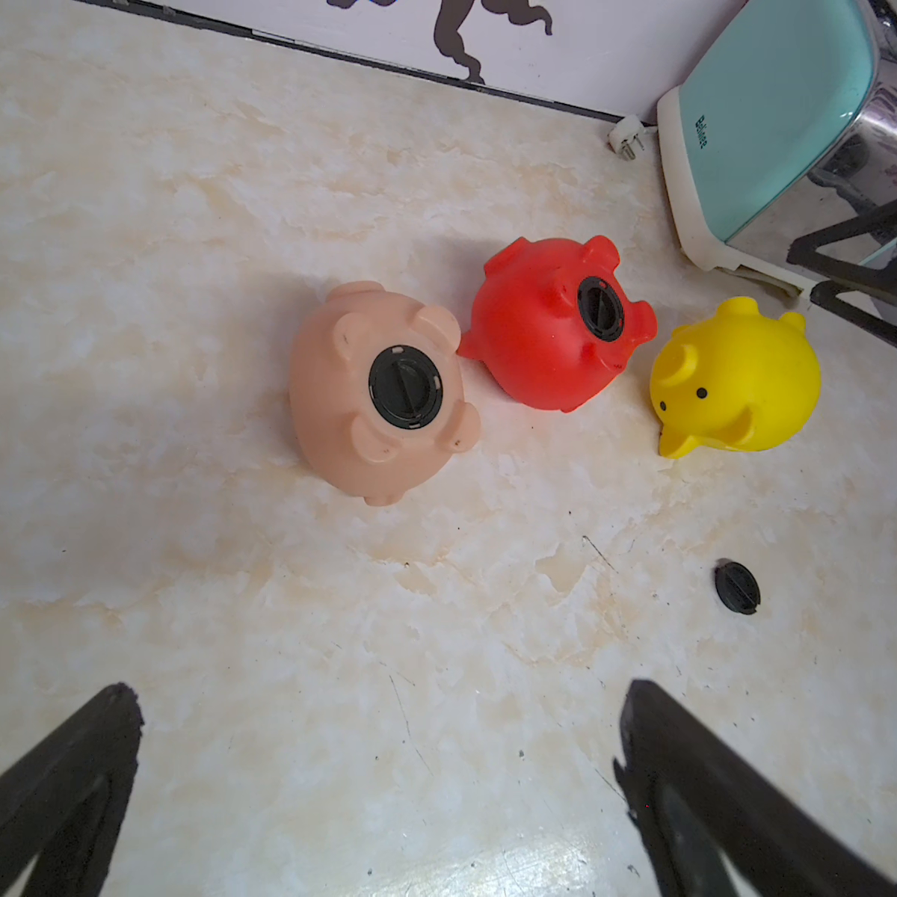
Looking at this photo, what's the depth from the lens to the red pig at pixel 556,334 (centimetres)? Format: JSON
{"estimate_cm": 32.4}
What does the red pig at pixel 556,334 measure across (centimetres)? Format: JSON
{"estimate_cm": 11.3}
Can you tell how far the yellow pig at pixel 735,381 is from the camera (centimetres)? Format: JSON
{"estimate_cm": 36.2}
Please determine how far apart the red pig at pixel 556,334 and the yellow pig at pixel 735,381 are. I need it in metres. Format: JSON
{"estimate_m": 0.150}
